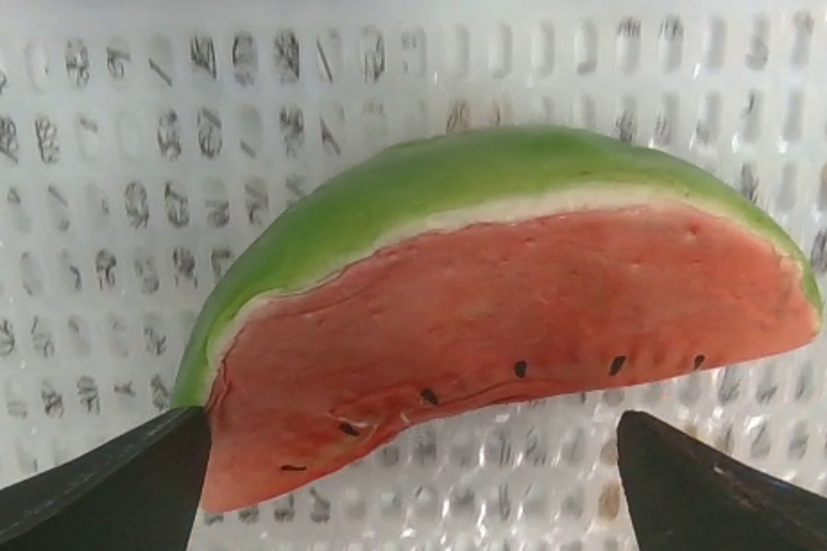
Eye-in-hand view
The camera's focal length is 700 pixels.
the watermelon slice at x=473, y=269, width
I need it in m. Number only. 0.05
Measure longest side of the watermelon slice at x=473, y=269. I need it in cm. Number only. 11
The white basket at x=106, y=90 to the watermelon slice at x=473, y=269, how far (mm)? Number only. 100
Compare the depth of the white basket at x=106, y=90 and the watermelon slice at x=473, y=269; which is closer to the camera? watermelon slice
